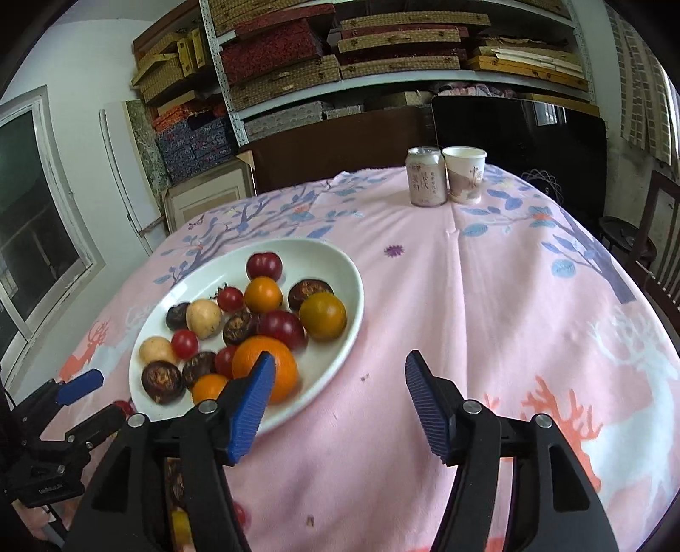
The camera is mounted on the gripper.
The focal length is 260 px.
farther from camera (the spot at [166, 245] vs the spot at [254, 137]) = spot at [254, 137]
the spot at [154, 180] compared to the spot at [309, 104], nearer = spot at [309, 104]
estimated depth of the spot at [130, 188] (millimeters) = 1039
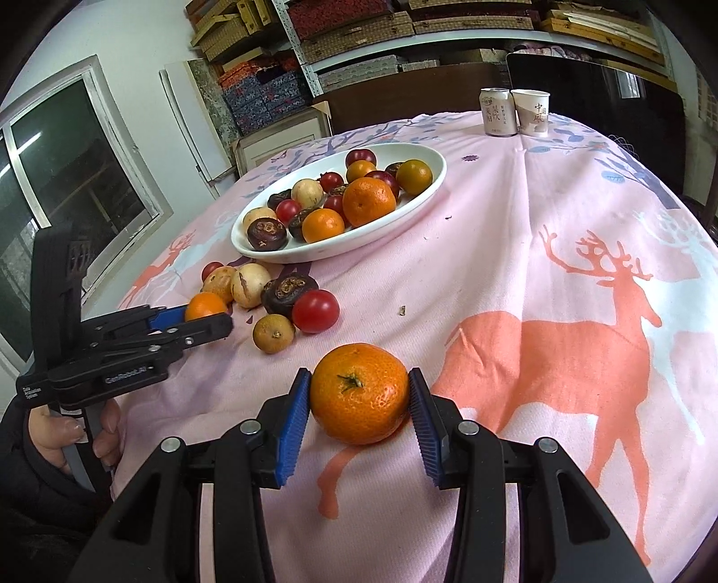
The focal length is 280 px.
farther from camera (the spot at [325, 119] vs the spot at [156, 391]) = spot at [325, 119]
the spot at [441, 254] compared to the spot at [570, 380], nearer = spot at [570, 380]
estimated depth of the spot at [468, 241] (millimeters) = 207
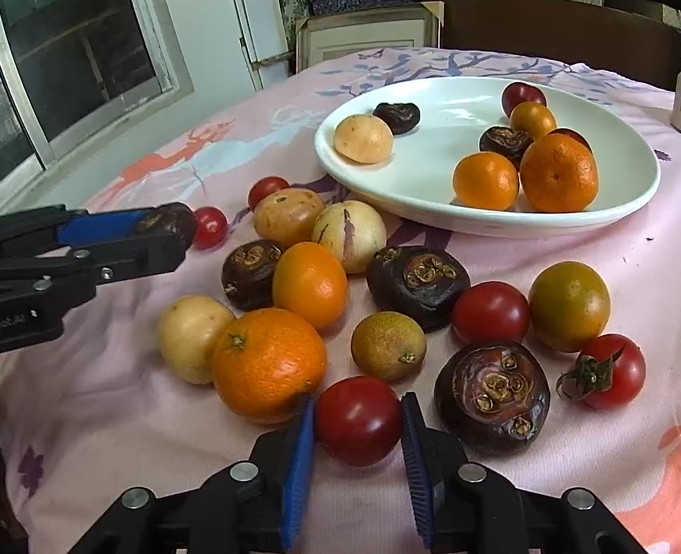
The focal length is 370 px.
farther from camera (the spot at [50, 393] vs the spot at [395, 111]) = spot at [395, 111]
the spot at [470, 192] compared to the spot at [575, 465], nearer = spot at [575, 465]
estimated depth of the spot at [630, 235] (millimeters) = 170
